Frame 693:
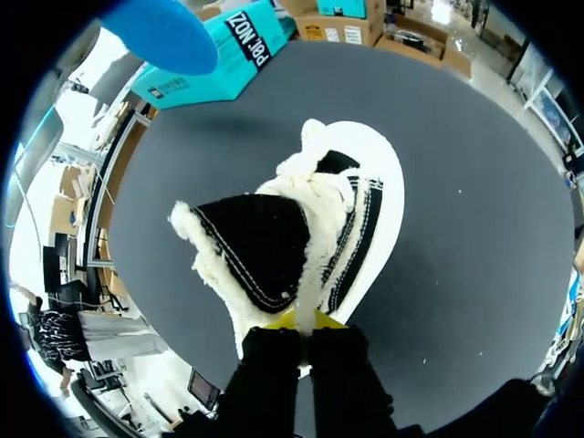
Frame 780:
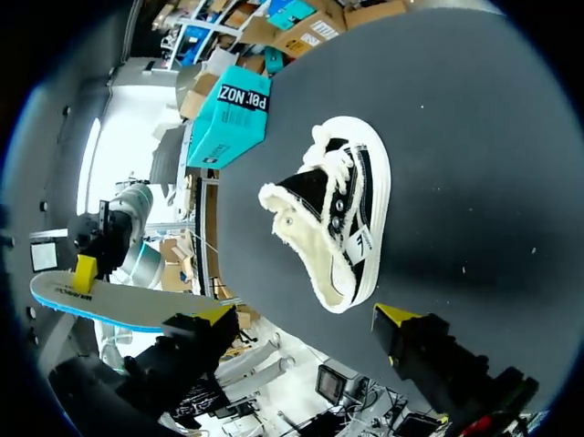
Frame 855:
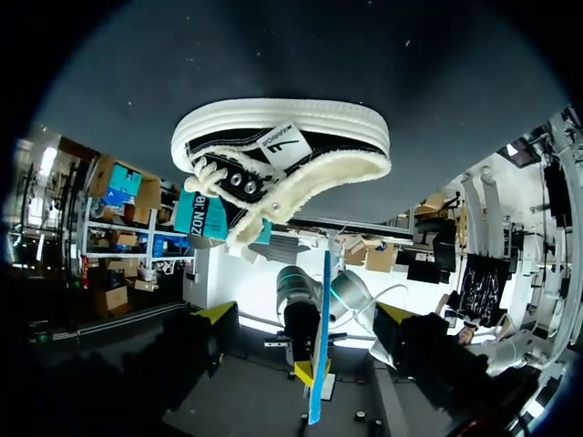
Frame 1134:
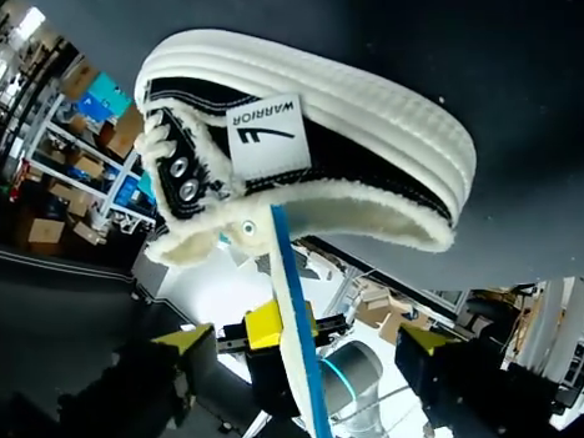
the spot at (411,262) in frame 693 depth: 18 cm.
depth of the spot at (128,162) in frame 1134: 251 cm.
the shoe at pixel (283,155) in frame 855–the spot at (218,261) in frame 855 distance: 401 cm.
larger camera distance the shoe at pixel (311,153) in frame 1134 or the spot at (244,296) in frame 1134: The spot at (244,296) in frame 1134.
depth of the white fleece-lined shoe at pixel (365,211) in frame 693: 18 cm.
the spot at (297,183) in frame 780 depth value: 18 cm.
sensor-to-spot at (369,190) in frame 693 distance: 18 cm.
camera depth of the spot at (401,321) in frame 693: 17 cm.
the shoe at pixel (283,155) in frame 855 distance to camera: 14 cm.
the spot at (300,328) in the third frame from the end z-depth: 36 cm.
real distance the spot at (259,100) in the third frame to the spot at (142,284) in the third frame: 331 cm.
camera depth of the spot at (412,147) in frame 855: 18 cm.
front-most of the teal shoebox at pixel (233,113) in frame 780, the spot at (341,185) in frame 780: The spot at (341,185) in frame 780.
